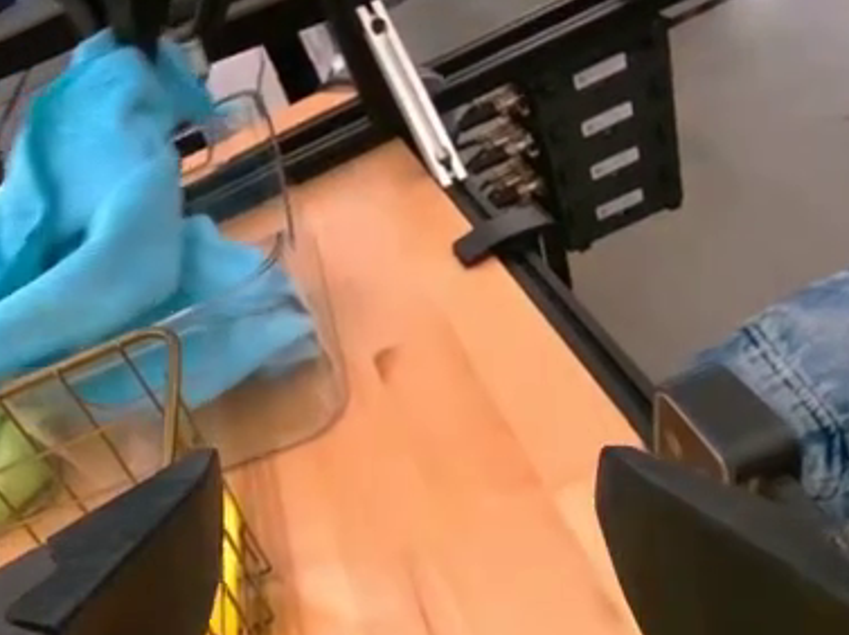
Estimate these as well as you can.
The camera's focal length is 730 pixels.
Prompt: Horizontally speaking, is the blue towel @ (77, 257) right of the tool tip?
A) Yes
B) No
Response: B) No

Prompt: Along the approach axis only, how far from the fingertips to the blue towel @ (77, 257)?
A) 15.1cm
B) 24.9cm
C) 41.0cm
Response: B) 24.9cm

